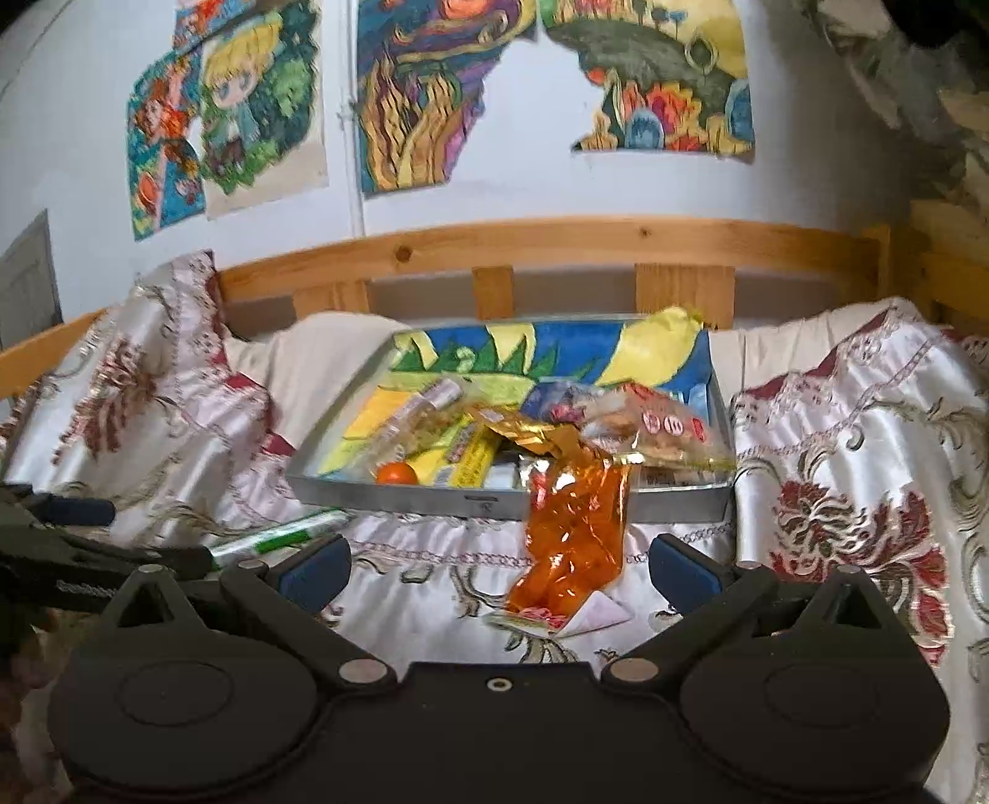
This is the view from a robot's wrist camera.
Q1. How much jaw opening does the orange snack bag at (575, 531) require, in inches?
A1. approx. 2.3 in

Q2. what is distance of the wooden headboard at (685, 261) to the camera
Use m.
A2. approx. 0.461 m

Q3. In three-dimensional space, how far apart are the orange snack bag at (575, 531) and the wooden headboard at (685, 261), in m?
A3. approx. 0.355 m

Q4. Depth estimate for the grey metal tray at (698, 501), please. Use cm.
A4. approx. 27.0 cm

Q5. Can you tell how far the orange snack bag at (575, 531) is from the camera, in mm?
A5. approx. 262 mm

